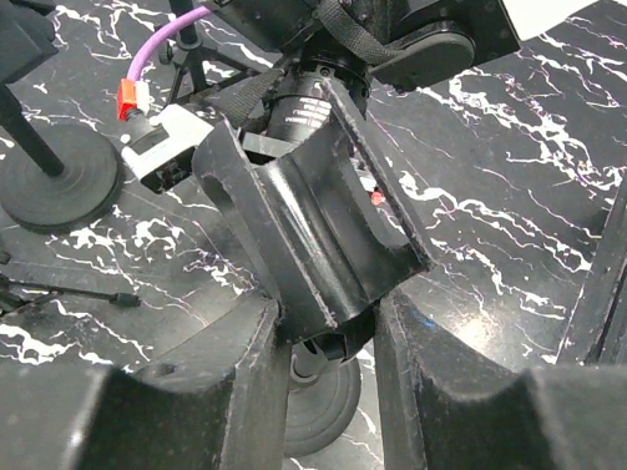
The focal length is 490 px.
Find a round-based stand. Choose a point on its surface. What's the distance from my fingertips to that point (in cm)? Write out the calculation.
Where the fingertips would meet: at (333, 282), depth ~ 14.9 cm
Round-based stand: at (45, 205), depth ~ 43.2 cm
Forward = object depth - fingertip depth = 43.2 - 14.9 = 28.3 cm
Right of the fingertips ~ -26.1 cm
Down from the fingertips ~ -3.3 cm
Total distance = sqrt(forward**2 + right**2 + down**2) = sqrt(28.3**2 + (-26.1)**2 + (-3.3)**2) = 38.6 cm
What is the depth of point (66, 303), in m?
0.418
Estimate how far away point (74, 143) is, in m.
0.457
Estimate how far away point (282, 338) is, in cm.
9.1
